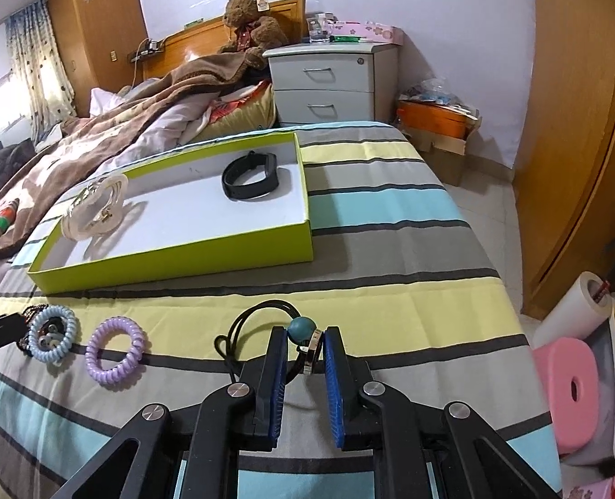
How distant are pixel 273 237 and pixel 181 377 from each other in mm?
98

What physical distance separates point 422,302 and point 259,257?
104 mm

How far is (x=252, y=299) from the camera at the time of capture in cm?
16.7

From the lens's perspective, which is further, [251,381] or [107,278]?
[107,278]

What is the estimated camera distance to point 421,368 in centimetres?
12.5

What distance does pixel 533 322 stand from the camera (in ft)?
1.975

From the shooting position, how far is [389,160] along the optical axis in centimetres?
27.2

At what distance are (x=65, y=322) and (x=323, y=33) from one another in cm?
116.2

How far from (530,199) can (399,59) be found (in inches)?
31.95

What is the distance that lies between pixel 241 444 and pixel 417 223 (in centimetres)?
18.7

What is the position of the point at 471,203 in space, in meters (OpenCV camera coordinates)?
(0.669, -0.197, 0.994)

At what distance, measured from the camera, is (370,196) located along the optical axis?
0.230m

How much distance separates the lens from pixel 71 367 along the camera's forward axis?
0.442 feet

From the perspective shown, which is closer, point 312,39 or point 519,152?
point 312,39

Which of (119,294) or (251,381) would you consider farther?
(119,294)

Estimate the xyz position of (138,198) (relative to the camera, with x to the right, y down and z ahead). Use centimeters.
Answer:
(-19.2, -6.1, 27.5)

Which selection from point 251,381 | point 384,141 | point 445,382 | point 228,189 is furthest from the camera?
point 384,141

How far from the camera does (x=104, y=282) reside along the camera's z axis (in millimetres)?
178

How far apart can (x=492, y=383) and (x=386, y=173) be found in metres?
0.203

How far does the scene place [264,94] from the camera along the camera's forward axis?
0.950m

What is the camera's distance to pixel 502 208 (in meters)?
0.958

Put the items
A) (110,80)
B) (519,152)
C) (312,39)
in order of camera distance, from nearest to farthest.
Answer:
(312,39), (519,152), (110,80)

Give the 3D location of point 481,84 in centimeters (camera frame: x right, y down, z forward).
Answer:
(76.1, -74.0, 89.2)
